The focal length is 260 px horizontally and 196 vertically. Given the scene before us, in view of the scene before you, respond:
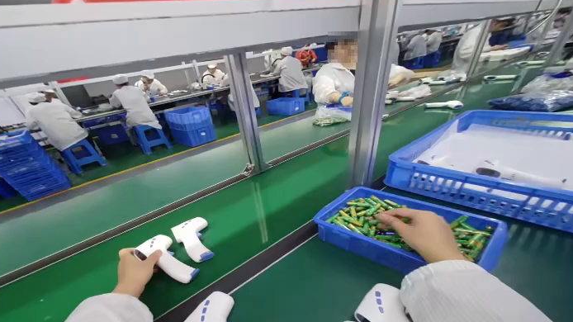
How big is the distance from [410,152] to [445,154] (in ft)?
0.371

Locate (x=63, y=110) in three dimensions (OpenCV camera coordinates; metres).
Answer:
(-2.619, -0.826, 2.673)

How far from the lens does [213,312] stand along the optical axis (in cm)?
33.1

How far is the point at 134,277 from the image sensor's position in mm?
329

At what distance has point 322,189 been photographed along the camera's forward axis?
84.6 cm

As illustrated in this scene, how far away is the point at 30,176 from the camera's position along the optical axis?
8.072ft

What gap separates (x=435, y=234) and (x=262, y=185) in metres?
0.556

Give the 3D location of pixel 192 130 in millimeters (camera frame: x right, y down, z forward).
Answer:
(-1346, -593, 3568)

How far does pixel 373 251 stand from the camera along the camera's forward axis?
455 millimetres

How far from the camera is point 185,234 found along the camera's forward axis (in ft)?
1.712

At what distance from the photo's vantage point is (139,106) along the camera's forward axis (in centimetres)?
334.6

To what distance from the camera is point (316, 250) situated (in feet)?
1.690

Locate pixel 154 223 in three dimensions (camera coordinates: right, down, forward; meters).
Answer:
(-0.320, 0.201, 0.558)

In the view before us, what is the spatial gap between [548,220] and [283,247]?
49.6cm

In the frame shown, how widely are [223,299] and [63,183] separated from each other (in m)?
3.707

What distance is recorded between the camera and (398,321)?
0.336 meters
